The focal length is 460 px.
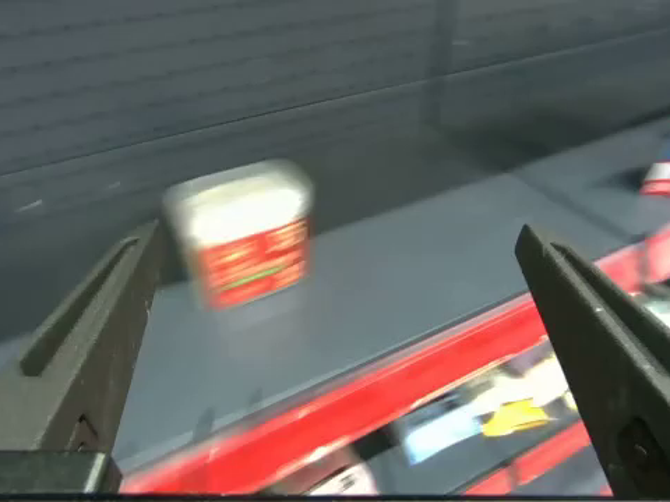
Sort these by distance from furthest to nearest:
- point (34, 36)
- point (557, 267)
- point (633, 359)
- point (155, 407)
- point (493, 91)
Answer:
point (493, 91) > point (34, 36) > point (155, 407) > point (557, 267) > point (633, 359)

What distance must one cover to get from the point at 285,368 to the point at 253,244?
0.314 feet

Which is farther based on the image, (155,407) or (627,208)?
(627,208)

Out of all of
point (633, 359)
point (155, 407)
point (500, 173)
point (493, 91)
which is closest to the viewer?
point (633, 359)

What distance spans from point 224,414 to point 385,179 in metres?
0.31

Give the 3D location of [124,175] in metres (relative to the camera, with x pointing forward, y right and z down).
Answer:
(0.496, -0.230, -0.083)

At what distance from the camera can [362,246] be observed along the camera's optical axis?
0.43 m

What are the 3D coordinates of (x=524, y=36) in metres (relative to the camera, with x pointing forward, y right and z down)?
(0.664, 0.263, -0.299)

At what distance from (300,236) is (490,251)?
0.17m

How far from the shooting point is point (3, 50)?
397mm

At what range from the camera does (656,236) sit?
428mm

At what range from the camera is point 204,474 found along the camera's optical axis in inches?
11.88

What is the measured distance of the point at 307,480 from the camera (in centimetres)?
63.5

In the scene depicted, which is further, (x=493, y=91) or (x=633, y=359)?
(x=493, y=91)

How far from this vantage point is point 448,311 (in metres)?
0.37

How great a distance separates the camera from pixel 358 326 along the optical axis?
36.0 centimetres

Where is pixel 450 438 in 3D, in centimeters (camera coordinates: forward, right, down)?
(70.8, 17.4, 28.5)

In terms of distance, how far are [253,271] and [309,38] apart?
0.30 meters

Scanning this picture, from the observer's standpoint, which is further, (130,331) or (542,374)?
(542,374)

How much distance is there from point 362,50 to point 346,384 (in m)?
0.40

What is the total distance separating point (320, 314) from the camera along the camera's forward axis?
0.37m

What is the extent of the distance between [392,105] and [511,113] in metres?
0.16

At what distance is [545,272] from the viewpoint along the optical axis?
11.7cm
